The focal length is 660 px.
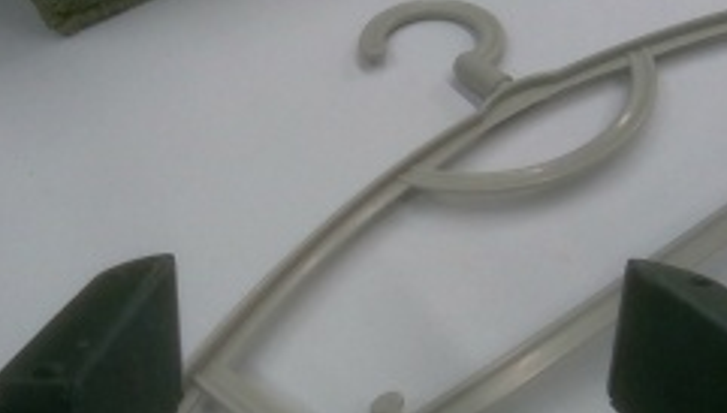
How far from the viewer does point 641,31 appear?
302mm

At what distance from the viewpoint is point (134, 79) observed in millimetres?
313

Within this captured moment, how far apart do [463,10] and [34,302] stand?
227 mm

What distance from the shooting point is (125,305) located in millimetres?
81

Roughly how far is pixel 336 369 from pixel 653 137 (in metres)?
0.154

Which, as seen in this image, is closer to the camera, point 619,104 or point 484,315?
point 484,315

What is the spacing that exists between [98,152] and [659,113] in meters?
0.234

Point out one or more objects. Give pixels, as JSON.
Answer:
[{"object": "hanger", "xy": [484, 167]}]

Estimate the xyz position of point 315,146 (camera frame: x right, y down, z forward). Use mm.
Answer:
(-20, -25, 274)

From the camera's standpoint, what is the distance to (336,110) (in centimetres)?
28.6

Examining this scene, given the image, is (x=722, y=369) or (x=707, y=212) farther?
(x=707, y=212)

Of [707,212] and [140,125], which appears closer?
[707,212]

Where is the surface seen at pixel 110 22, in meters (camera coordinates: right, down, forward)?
(-0.133, -0.096, 0.344)

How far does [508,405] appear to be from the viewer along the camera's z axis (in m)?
0.197

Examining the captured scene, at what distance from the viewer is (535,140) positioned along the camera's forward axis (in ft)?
0.867

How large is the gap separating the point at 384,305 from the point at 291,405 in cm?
4.6

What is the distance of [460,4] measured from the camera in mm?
322

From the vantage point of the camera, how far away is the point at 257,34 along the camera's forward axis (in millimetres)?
326
